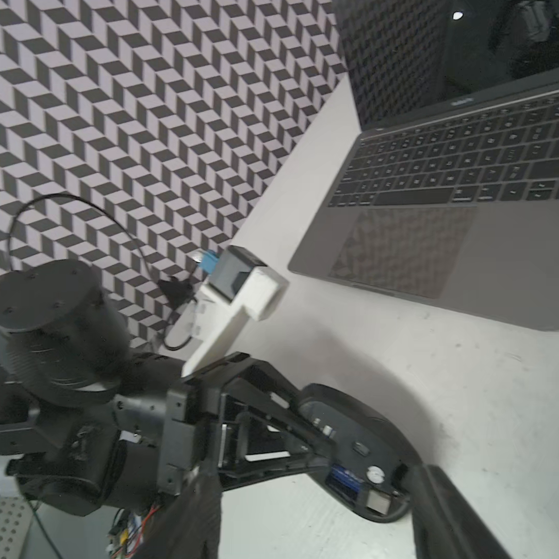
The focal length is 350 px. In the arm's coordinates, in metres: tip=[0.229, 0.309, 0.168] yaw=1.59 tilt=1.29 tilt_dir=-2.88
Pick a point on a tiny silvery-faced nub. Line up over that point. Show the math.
Tiny silvery-faced nub: at (379, 504)
Going straight down, the gripper lands at: (470, 545)
Gap right in the image ≈ -0.042 m
Gap up in the image ≈ 0.021 m
Image right, in the arm's axes = (cos(yaw), sin(yaw)) = (cos(1.59), sin(1.59)) = (-0.019, 1.000)
Image up, in the arm's axes = (-sin(yaw), cos(yaw)) = (-1.000, -0.019)
Move = gap right * image right + gap up * image up = -0.042 * (-0.019, 1.000) + 0.021 * (-1.000, -0.019) = (-0.020, -0.042) m
Goal = tip + move = (0.229, 0.309) + (-0.020, -0.042) = (0.209, 0.267) m
Distance to move = sqrt((-0.020)^2 + (-0.042)^2) = 0.047 m
Lined up to begin with (within 0.02 m)? 0.047 >= 0.02, so no
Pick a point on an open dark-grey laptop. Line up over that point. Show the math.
Open dark-grey laptop: at (494, 228)
Going straight down, the gripper lands at: (470, 545)
Gap right in the image ≈ 0.080 m
Gap up in the image ≈ 0.171 m
Image right, in the arm's axes = (cos(yaw), sin(yaw)) = (cos(1.59), sin(1.59)) = (-0.019, 1.000)
Image up, in the arm's axes = (-sin(yaw), cos(yaw)) = (-1.000, -0.019)
Move = gap right * image right + gap up * image up = 0.080 * (-0.019, 1.000) + 0.171 * (-1.000, -0.019) = (-0.173, 0.077) m
Goal = tip + move = (0.229, 0.309) + (-0.173, 0.077) = (0.056, 0.386) m
Distance to move = sqrt((-0.173)^2 + 0.077^2) = 0.189 m
Lined up to begin with (within 0.02 m)? 0.189 >= 0.02, so no
